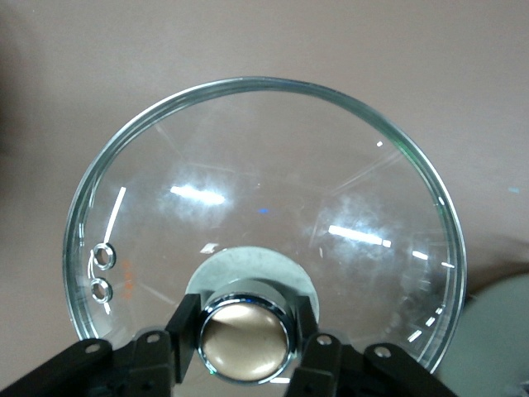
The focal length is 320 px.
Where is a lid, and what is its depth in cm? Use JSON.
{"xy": [159, 198], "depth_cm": 22.2}
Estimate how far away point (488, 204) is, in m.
0.400
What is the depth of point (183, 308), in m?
0.142
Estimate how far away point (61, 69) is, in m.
0.420
